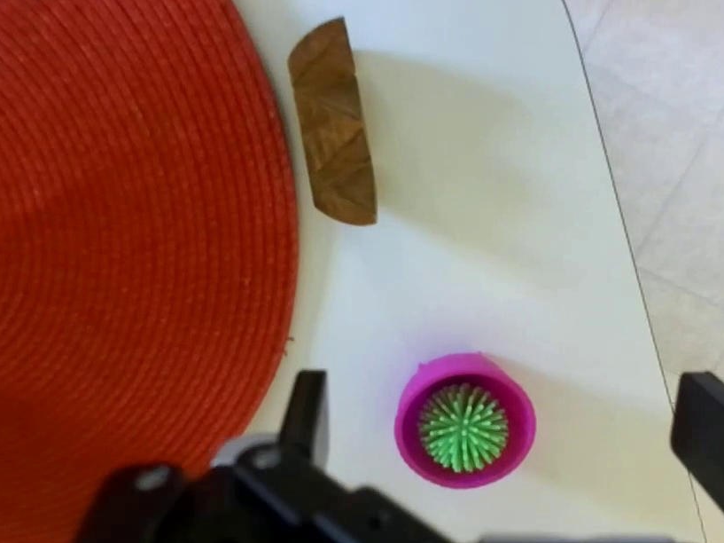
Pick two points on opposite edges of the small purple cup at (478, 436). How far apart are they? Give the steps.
Physical size ~ 6.0 cm
Edges: (409, 381), (517, 467)
Apparent size = sqrt((517 - 409)**2 + (467 - 381)**2) = 138 px
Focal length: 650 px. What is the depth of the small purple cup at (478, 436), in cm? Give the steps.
Depth = focal length * physical size / apparent size = 650 * 6.0 / 138 = 28.3 cm
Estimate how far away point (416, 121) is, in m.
0.269
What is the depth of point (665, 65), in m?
0.947
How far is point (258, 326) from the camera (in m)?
0.300
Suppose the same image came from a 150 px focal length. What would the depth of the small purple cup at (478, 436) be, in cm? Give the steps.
Depth = focal length * physical size / apparent size = 150 * 6.0 / 138 = 6.5 cm
